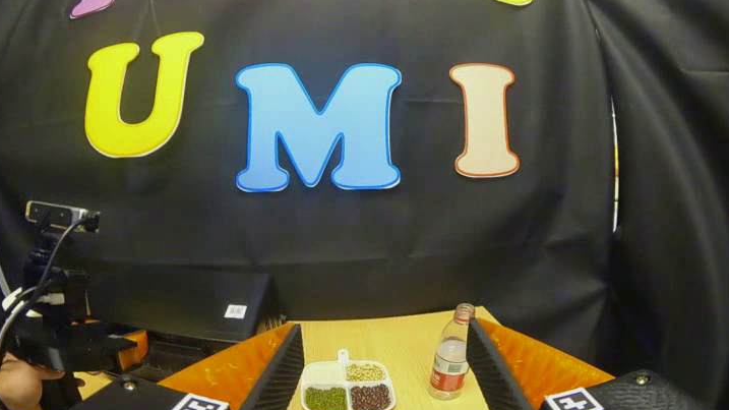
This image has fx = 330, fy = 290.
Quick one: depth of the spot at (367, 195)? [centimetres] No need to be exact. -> 68 centimeters from the camera.
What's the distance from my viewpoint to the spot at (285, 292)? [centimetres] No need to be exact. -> About 70 centimeters from the camera.
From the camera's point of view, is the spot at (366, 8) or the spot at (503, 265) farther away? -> the spot at (503, 265)
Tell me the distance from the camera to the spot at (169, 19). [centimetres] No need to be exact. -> I'd estimate 52 centimeters.
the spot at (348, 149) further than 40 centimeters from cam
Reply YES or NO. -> YES.
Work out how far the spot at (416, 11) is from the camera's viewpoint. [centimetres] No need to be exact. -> Looks like 61 centimeters.
